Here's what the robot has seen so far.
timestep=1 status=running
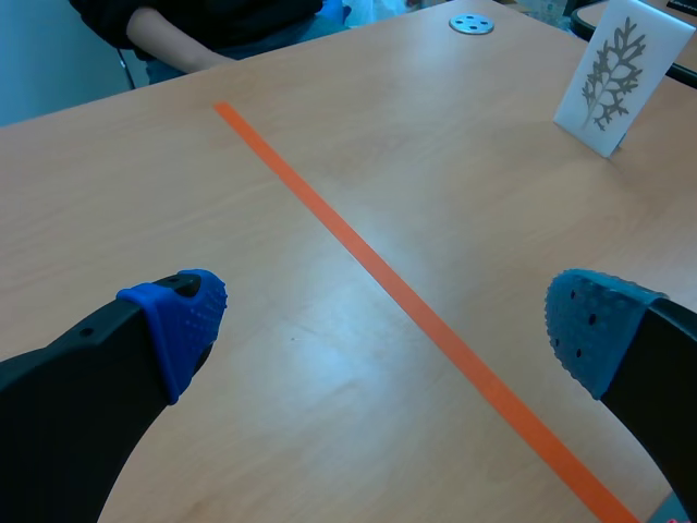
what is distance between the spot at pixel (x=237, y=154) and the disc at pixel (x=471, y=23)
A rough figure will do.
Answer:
514mm or so.
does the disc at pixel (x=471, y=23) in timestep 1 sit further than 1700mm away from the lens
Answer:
no
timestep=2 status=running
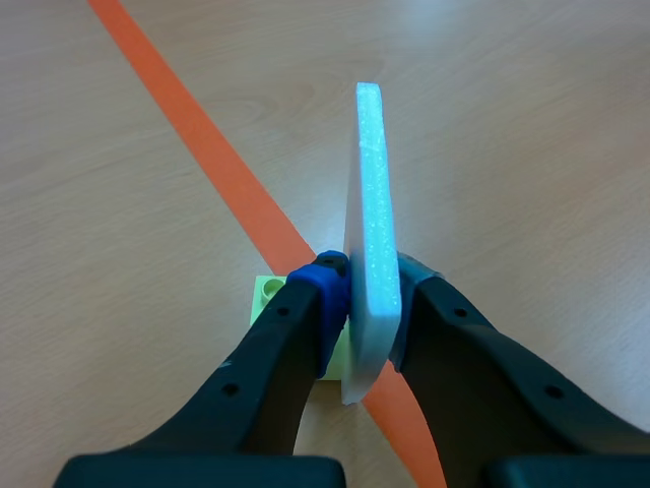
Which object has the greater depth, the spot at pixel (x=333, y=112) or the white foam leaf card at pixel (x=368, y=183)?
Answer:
The farther one is the spot at pixel (x=333, y=112).
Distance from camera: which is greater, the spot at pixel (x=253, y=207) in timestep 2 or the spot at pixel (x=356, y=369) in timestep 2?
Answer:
It would be the spot at pixel (x=253, y=207) in timestep 2.
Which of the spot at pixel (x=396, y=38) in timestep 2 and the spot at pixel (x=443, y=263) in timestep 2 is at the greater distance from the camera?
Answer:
The spot at pixel (x=396, y=38) in timestep 2 sits farther back.
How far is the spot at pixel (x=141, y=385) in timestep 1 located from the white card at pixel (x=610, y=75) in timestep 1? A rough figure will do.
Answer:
Close to 560mm.
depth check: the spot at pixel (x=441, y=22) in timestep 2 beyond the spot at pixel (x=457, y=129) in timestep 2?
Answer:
yes
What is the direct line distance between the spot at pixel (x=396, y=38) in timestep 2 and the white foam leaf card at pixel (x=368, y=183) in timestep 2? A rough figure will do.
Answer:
About 230mm apart.
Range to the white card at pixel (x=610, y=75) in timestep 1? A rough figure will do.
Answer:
I'd say 470mm.
